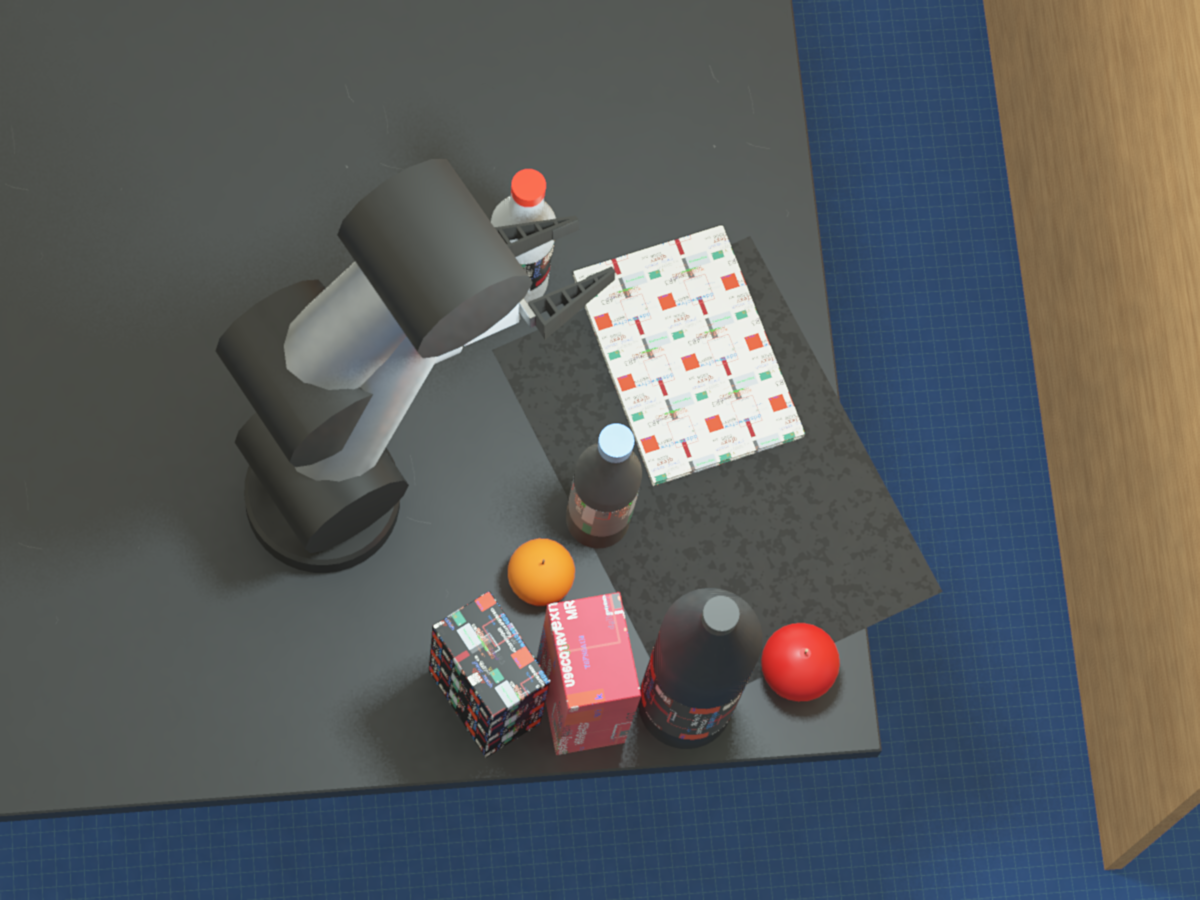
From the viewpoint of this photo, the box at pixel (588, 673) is 2.80 metres away.
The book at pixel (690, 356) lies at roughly 3.08 metres from the camera.
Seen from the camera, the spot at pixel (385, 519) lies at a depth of 2.98 metres.
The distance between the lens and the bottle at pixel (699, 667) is 2.74 metres.
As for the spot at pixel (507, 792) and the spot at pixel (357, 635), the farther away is the spot at pixel (507, 792).
